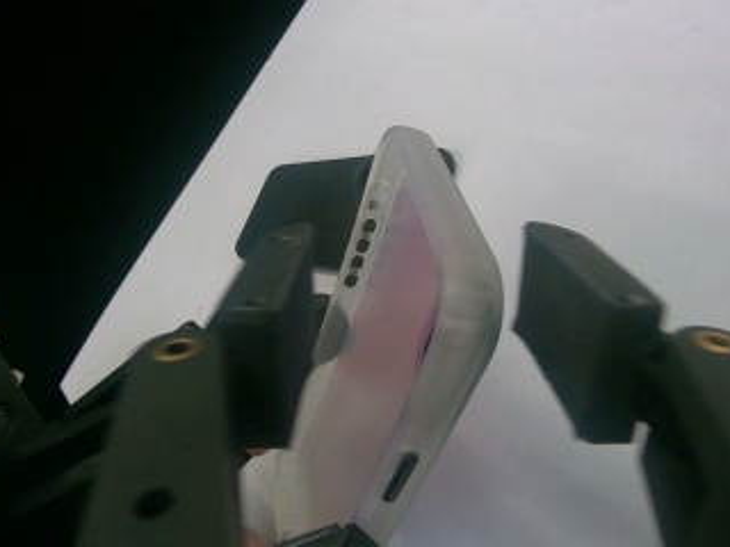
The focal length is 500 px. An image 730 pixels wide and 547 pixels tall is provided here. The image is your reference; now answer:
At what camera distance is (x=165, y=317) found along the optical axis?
1.305ft

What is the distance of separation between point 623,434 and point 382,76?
32.8 cm

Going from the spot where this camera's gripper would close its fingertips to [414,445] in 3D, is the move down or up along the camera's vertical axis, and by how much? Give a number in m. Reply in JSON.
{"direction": "down", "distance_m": 0.023}

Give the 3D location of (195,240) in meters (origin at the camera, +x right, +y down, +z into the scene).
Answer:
(-0.144, -0.028, 0.426)

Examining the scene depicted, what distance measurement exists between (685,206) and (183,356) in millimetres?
190

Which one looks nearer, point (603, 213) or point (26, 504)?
point (26, 504)

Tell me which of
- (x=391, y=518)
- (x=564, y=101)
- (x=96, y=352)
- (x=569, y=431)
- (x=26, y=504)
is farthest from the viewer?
(x=96, y=352)

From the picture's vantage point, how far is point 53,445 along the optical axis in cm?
7.0

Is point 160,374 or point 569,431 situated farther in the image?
point 569,431

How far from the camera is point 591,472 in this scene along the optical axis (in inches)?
6.50

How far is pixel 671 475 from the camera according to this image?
6.6cm

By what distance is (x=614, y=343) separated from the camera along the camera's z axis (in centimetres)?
7.5

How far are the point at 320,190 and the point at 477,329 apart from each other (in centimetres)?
26.2

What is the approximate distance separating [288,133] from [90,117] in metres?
0.364

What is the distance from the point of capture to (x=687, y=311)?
0.168m

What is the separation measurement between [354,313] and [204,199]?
338 millimetres

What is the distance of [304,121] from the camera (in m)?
0.400

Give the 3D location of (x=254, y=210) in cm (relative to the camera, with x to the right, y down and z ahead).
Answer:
(-8.0, -4.5, 36.3)

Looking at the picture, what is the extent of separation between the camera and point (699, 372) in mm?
64

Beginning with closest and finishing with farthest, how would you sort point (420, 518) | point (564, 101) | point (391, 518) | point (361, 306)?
point (391, 518) → point (361, 306) → point (420, 518) → point (564, 101)

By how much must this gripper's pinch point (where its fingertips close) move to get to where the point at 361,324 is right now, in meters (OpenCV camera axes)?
(-0.014, 0.009, 0.035)

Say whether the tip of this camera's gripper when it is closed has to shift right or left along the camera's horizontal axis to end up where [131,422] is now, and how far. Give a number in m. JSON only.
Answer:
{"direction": "left", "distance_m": 0.041}

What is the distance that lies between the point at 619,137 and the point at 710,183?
0.046m

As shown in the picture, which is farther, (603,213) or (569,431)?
(603,213)

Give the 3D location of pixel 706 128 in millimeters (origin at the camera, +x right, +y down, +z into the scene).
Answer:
(137, -58, 193)

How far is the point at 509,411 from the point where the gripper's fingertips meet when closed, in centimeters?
10.4

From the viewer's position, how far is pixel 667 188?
7.56 inches
